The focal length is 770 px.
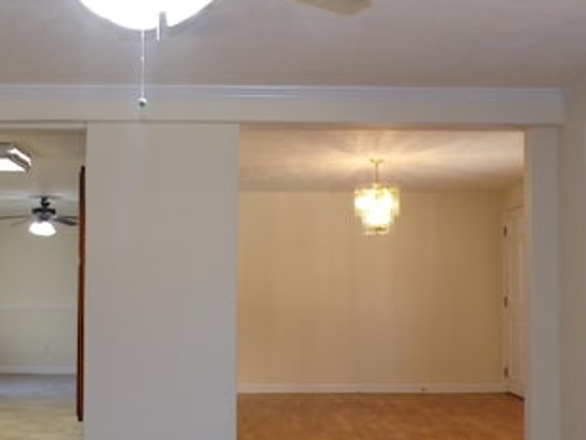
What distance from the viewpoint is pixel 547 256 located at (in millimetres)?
4535

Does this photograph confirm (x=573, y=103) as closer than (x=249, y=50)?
No

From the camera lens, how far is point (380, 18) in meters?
3.18

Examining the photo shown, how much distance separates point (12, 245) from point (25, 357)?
5.33 ft

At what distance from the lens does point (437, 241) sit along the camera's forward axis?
863 centimetres

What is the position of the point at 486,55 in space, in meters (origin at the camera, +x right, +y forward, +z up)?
(0.92, 3.76, 0.78)

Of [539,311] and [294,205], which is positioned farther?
[294,205]

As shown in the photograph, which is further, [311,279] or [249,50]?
[311,279]

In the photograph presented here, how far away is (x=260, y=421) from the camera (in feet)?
21.7

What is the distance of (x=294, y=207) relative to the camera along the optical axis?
8597 millimetres

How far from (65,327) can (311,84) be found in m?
7.72

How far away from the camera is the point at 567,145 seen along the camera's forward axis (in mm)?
4450

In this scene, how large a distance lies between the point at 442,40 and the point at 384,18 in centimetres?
43

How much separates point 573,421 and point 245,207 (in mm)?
4981

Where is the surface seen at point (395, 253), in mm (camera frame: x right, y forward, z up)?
(1135, 8586, -375)

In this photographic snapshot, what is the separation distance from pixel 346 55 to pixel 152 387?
2138mm

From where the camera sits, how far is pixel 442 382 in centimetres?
848

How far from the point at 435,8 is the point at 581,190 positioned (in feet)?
5.49

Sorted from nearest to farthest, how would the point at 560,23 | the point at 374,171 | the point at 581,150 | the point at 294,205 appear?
the point at 560,23 → the point at 581,150 → the point at 374,171 → the point at 294,205

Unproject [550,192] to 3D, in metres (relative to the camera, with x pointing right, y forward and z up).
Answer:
(1.51, 4.57, 0.16)

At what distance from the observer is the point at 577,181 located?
4.29 meters

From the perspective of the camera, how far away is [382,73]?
4.04m

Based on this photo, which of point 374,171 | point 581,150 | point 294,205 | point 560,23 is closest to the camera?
point 560,23
